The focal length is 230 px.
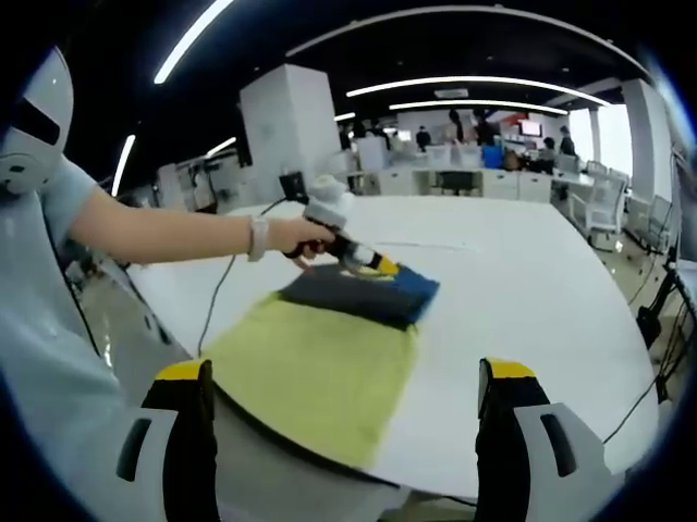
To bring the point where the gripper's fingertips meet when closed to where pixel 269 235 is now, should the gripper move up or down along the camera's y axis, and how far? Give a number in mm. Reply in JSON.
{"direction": "up", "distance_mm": 91}

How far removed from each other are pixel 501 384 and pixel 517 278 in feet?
1.537

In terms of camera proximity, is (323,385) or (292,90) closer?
(323,385)

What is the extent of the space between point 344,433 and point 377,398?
65 mm

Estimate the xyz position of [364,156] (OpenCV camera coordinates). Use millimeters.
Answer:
(236, -1246, 2519)

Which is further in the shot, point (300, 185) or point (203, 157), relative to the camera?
point (203, 157)

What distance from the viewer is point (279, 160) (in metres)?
3.006

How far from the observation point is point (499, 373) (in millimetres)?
78

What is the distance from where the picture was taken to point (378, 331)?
38.0cm

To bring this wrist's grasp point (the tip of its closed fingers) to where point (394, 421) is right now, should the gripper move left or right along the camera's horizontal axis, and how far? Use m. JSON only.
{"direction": "right", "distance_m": 0.051}

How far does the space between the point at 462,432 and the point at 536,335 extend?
0.213 metres

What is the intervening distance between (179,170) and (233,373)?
6.465 metres

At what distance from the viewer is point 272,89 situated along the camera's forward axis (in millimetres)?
2492

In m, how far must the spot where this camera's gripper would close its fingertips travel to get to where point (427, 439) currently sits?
0.187

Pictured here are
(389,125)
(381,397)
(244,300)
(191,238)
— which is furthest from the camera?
(389,125)

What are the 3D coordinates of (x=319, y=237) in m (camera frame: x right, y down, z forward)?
(-0.036, -0.035, 0.339)

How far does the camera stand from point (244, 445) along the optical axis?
0.717 ft

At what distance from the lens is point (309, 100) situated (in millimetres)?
2746

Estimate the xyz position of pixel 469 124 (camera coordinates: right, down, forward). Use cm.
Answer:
(217.2, -237.4, 304.2)

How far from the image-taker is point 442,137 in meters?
5.261

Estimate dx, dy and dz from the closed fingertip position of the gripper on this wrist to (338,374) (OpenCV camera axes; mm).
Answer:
(-20, 112, 185)

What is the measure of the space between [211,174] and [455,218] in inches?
257.08

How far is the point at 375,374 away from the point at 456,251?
0.418 meters

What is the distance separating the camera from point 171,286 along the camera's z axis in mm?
699

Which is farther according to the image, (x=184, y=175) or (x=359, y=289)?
(x=184, y=175)

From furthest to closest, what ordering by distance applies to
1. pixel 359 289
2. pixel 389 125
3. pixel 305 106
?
pixel 389 125
pixel 305 106
pixel 359 289

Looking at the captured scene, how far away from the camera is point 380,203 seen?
1130 mm
